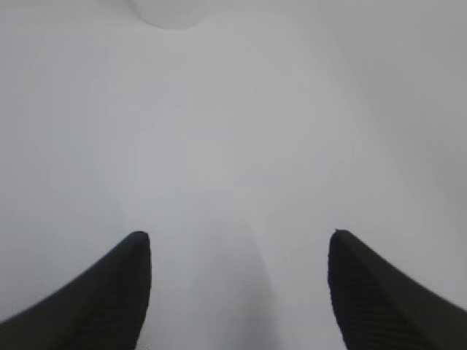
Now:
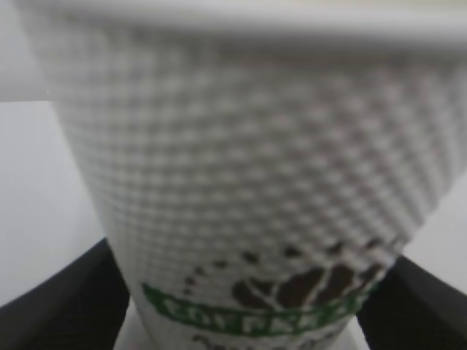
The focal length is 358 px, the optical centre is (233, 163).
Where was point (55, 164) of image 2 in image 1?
out of view
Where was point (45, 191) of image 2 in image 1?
out of view
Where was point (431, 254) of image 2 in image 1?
out of view
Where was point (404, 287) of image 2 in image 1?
out of view
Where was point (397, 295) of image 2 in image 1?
out of view
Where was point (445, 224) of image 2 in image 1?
out of view
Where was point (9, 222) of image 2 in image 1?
out of view
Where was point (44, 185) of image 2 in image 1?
out of view
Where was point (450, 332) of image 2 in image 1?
out of view
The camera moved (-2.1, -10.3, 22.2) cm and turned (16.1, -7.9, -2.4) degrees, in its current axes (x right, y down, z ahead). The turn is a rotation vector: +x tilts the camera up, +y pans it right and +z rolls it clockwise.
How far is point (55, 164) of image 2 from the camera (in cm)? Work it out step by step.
In image 1: out of view, so can't triangulate
Depth by eye ~ 18.8 cm
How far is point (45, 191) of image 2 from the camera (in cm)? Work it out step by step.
In image 1: out of view, so can't triangulate
Depth by eye ~ 17.1 cm
